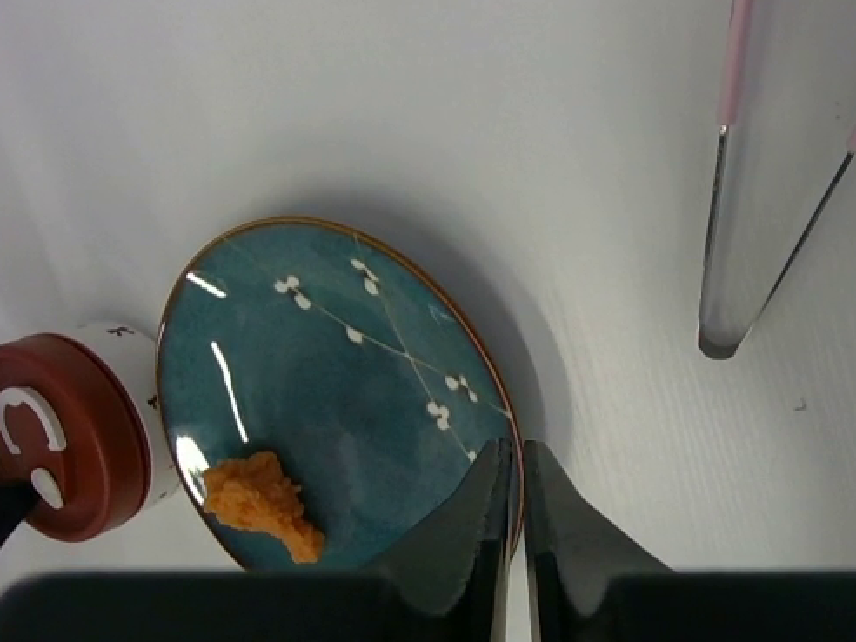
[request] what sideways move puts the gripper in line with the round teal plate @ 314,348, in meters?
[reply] 0.102 meters left to line up with the round teal plate @ 314,348.
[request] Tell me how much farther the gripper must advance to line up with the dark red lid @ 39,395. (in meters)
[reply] 0.132 meters along the approach axis.
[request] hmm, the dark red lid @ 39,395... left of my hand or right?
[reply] Left, judging by the image.
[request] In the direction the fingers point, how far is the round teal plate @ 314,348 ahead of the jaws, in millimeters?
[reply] Still 144 millimeters.
